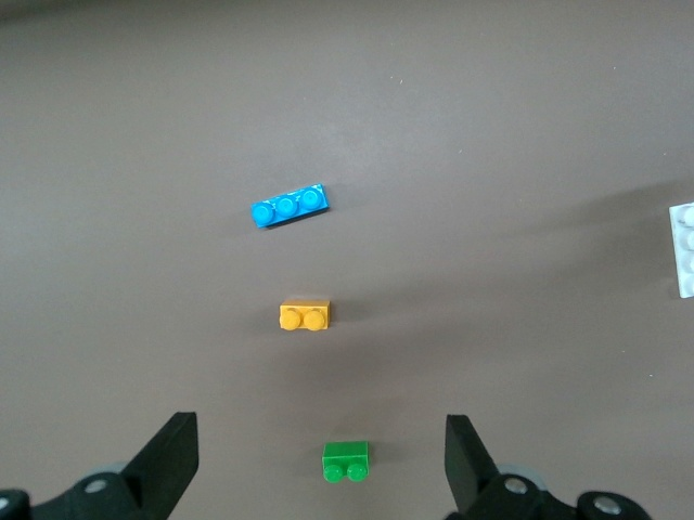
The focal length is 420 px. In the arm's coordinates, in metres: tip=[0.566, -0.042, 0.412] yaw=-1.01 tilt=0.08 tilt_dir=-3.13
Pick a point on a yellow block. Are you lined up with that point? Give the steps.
Yellow block: pixel (305, 316)
Going straight down, the gripper lands at: (355, 262)
Offset right in the picture ≈ -0.065 m
Offset up in the picture ≈ -0.064 m
Picture right, in the arm's axes = (cos(yaw), sin(yaw)) = (cos(-1.01), sin(-1.01)) = (0.532, -0.847)
Picture up, in the arm's axes = (-sin(yaw), cos(yaw)) = (0.847, 0.532)
Move = offset right × picture right + offset up × picture up = -0.065 × (0.532, -0.847) + (-0.064) × (0.847, 0.532) = (-0.089, 0.021) m
Target = tip + move = (0.566, -0.042) + (-0.089, 0.021) = (0.477, -0.021) m
Distance to move = √((-0.089)² + 0.021²) = 0.091 m
Lined up (within 0.02 m)? 0.091 ≥ 0.02, so no
